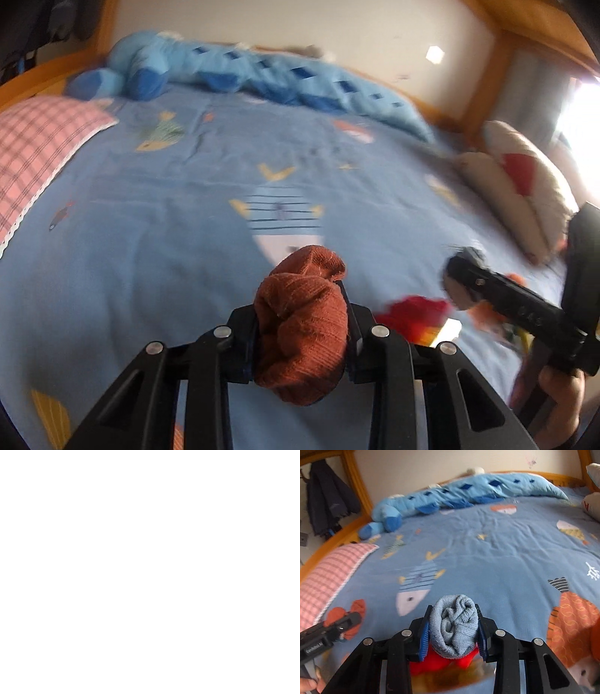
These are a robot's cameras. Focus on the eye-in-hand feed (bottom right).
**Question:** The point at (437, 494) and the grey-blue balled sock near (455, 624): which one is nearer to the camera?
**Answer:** Should be the grey-blue balled sock near (455, 624).

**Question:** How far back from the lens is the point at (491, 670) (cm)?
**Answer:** 11.9 cm from the camera.

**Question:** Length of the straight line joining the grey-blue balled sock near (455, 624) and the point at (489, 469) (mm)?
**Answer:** 1005 mm or so.

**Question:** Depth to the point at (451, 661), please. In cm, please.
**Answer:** Around 12.8 cm.

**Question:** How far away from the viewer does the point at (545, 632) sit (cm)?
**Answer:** The camera is 13.2 cm from the point at (545, 632).

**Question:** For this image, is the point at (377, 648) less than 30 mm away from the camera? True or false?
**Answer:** False

